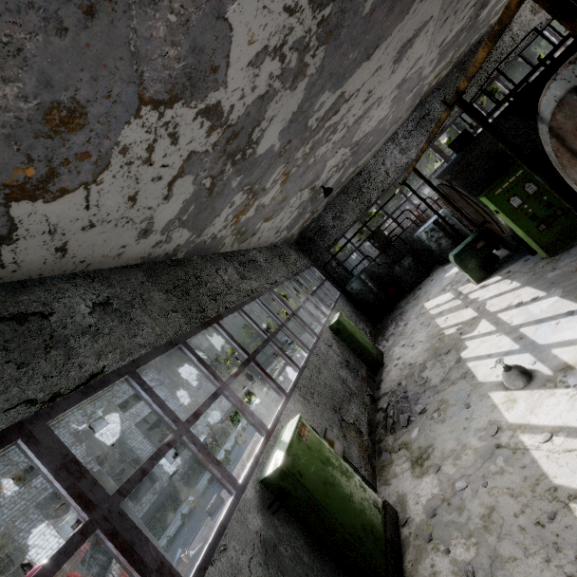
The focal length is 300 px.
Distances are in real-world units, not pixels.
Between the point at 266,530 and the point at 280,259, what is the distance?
436 inches

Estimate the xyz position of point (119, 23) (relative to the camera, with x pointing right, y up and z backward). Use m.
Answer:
(-1.55, 2.42, -2.76)

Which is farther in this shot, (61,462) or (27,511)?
(27,511)

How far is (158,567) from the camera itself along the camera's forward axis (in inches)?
119

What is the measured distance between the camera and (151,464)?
3.69m

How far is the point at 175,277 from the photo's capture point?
22.7ft

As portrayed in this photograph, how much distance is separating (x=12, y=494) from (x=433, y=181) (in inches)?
1196

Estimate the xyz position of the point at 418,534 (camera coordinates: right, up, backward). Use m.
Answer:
(2.08, -3.92, -4.85)

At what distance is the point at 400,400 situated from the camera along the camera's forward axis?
8.22 m

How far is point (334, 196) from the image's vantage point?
17.8 metres

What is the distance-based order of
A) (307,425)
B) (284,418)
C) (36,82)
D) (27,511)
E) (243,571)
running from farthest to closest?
1. (27,511)
2. (284,418)
3. (307,425)
4. (243,571)
5. (36,82)

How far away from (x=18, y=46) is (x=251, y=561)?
5.59 metres

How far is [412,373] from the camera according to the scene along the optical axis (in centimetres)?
933

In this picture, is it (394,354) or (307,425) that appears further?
(394,354)

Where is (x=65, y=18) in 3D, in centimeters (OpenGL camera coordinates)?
(-180, 219, -245)

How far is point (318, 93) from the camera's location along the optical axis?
6.68m

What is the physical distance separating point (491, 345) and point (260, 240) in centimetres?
861

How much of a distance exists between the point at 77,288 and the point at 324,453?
4925mm

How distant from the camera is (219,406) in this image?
124 ft

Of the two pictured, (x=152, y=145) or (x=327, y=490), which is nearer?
(x=152, y=145)

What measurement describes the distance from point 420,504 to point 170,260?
708 centimetres

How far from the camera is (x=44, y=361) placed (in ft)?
11.9

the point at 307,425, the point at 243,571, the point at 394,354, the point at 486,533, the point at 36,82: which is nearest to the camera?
the point at 36,82
